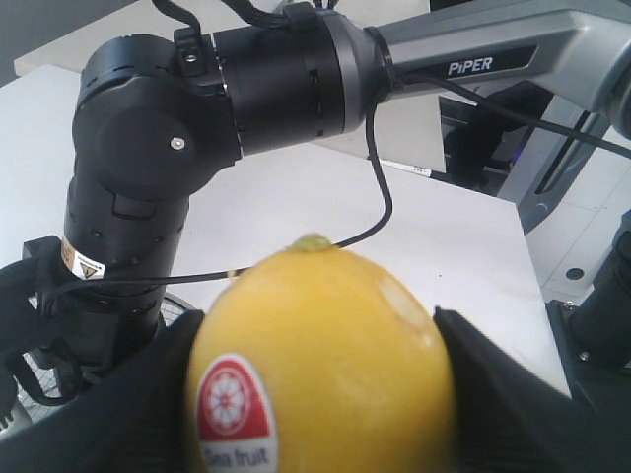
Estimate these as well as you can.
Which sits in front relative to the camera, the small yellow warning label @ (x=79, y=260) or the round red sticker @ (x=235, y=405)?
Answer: the round red sticker
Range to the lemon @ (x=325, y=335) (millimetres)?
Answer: ~85 mm
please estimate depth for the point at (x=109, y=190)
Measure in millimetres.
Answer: ~230 mm
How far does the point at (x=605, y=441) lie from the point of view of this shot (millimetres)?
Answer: ~66 mm
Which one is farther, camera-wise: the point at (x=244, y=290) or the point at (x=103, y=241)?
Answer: the point at (x=103, y=241)
